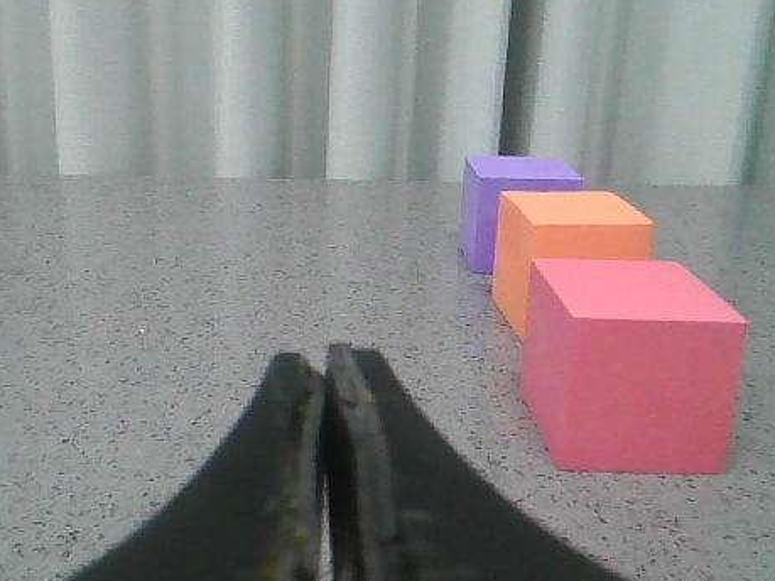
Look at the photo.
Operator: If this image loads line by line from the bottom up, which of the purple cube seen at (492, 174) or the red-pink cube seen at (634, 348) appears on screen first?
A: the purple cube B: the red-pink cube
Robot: B
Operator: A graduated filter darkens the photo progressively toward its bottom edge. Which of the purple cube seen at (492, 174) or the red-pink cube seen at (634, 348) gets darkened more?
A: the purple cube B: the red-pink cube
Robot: B
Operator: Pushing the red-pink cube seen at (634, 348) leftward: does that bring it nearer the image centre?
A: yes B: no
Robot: A
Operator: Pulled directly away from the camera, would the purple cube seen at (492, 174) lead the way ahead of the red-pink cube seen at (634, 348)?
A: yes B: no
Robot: A
